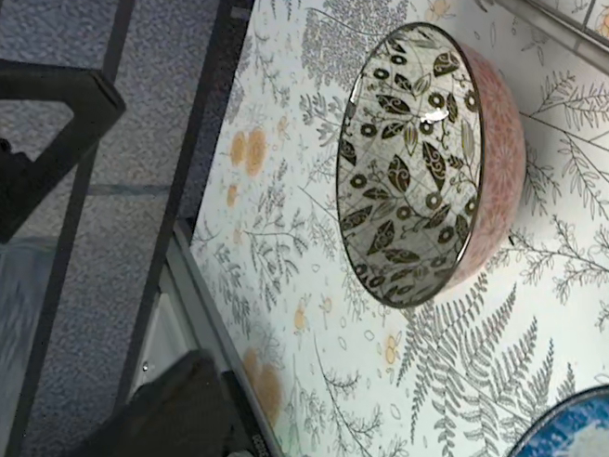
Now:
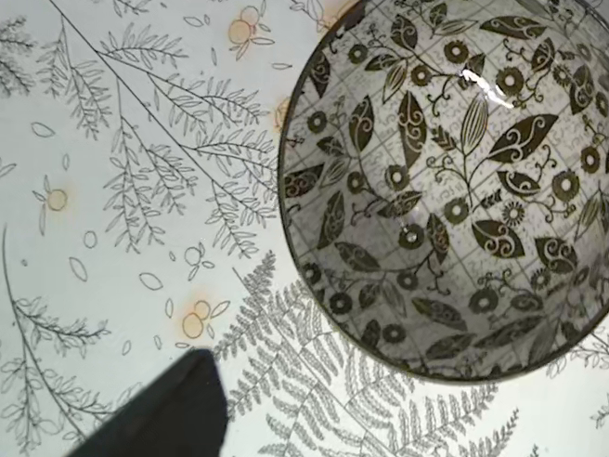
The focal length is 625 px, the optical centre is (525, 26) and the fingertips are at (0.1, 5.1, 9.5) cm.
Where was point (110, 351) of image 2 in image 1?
[362, 389]
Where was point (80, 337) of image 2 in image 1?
[350, 385]
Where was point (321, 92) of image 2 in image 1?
[354, 162]
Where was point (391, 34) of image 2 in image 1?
[384, 109]
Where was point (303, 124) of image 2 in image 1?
[347, 185]
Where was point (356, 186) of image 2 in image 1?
[404, 214]
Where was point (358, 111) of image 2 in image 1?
[393, 167]
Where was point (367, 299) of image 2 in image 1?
[401, 278]
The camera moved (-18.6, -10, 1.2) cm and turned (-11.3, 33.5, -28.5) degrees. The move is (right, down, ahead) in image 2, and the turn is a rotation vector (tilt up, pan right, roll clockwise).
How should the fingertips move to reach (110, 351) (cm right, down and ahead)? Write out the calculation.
Same point in image 1: (362, 389)
Lens distortion: small
Without the rotation = (362, 389) rotated by (11.3, -33.5, 28.5) degrees = (-339, 102)
Shift in x = -339 - 110 = -449 px
Pixels from centre = -339 - 525 = -864 px
Depth = (focal length * move right - pixels from centre * move ahead) / shift = (625 * (-18.6) - (-864) * 1.2) / (-449) = (-11625 - (-1036.8)) / (-449) = -10588.2 / (-449) = 23.6 cm
Right of the camera: about -15.8 cm
Down from the camera: about 11.5 cm
From the fingertips = (right, down, depth) - fingertips = (-15.8, 11.5, 23.6) - (0.1, 5.1, 9.5) = (-15.9, 6.4, 14.1) cm
Between the fingers? no
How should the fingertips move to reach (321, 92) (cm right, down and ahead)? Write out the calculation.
Same point in image 1: (354, 162)
Lens distortion: small
Without the rotation = (354, 162) rotated by (11.3, -33.5, 28.5) degrees = (-206, -192)
Shift in x = -206 - 321 = -527 px
Pixels from centre = -206 - 525 = -731 px
Depth = (focal length * move right - pixels from centre * move ahead) / shift = (625 * (-18.6) - (-731) * 1.2) / (-527) = (-11625 - (-877.2)) / (-527) = -10747.8 / (-527) = 20.4 cm
Right of the camera: about -6.7 cm
Down from the camera: about 2.0 cm
From the fingertips = (right, down, depth) - fingertips = (-6.7, 2.0, 20.4) - (0.1, 5.1, 9.5) = (-6.8, -3.1, 10.9) cm
Between the fingers? no
